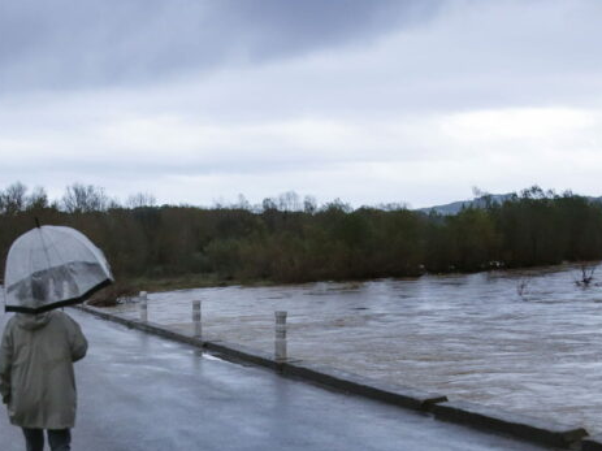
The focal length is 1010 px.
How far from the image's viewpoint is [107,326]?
28586 mm

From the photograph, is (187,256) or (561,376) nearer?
(561,376)

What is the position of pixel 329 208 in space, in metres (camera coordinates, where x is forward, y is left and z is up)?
(63.73, -1.81, 1.07)

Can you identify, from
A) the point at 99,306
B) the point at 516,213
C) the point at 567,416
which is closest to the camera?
the point at 567,416

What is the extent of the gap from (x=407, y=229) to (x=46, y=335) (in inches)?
2288

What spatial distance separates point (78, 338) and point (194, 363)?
10737 mm

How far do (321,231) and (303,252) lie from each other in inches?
71.9

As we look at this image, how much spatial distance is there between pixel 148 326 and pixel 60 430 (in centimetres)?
1892

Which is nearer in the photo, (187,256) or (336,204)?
(336,204)

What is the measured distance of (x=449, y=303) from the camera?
111 ft

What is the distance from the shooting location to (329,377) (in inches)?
560

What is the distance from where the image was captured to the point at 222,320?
94.9 ft

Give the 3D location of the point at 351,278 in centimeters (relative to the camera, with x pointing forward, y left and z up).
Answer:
(6038, -304, -320)

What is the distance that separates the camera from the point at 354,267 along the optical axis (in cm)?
6080

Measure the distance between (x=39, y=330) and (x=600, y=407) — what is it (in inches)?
272

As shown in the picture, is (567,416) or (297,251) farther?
(297,251)

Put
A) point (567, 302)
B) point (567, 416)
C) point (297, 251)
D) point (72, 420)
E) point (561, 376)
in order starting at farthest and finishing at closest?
point (297, 251), point (567, 302), point (561, 376), point (567, 416), point (72, 420)

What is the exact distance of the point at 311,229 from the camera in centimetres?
6138

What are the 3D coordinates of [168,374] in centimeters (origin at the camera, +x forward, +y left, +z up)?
(1604, 211, -237)

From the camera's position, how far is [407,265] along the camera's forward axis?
2502 inches

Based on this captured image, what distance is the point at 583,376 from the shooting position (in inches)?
563

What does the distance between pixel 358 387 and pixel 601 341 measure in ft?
26.7

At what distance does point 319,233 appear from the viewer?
60.6 m
